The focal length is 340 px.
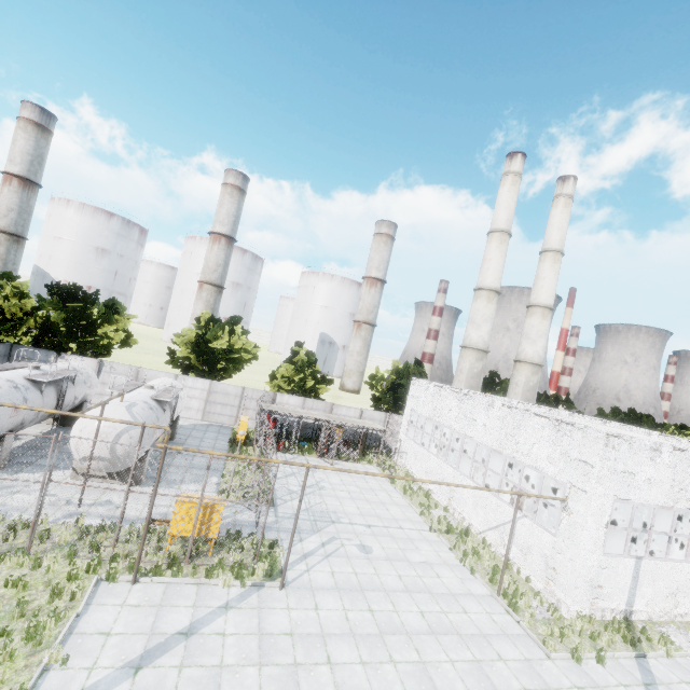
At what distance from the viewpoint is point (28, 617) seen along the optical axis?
923cm

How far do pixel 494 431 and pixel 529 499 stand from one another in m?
4.07

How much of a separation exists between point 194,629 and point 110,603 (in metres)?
2.66

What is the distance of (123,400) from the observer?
17.0 meters

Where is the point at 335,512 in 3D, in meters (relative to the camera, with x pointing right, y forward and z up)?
(-0.51, 19.22, -9.34)

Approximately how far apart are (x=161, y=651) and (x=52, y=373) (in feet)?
55.2

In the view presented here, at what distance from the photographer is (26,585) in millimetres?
9969

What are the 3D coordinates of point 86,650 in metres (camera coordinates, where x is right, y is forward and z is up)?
(-6.51, 8.70, -7.71)

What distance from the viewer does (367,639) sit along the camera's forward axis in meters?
11.0

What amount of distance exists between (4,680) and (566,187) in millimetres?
49892

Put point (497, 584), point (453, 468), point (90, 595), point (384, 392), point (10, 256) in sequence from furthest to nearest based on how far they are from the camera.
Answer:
point (10, 256) → point (384, 392) → point (453, 468) → point (497, 584) → point (90, 595)

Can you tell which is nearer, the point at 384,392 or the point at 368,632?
the point at 368,632

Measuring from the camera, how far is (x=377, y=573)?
14.6 metres

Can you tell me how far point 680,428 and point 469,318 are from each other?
4129 cm

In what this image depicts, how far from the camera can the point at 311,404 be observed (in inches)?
1321

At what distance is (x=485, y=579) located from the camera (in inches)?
623

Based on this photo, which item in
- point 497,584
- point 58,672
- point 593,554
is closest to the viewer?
point 58,672

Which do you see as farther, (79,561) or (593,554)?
(593,554)

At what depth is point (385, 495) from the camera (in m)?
23.4

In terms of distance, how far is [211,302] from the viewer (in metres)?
73.9

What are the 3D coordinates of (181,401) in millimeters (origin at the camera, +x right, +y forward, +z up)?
(-11451, 24188, -3968)

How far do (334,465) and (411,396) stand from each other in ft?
31.2

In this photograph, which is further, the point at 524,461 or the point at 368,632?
the point at 524,461
